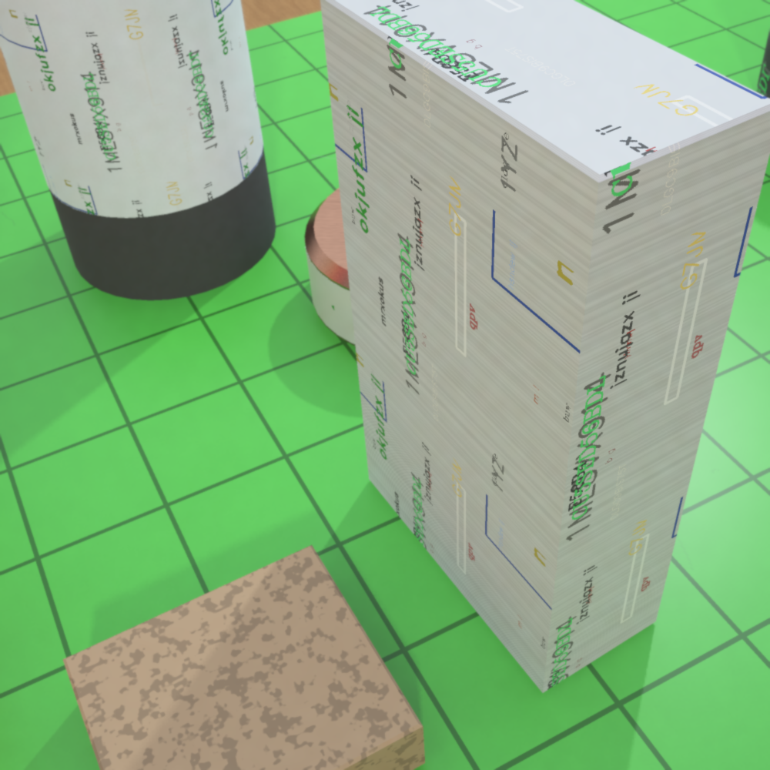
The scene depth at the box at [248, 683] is 0.249 metres.
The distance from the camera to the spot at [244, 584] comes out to 0.271 metres.
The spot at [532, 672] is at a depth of 0.265 metres.
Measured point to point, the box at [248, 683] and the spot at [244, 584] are 0.030 metres apart.
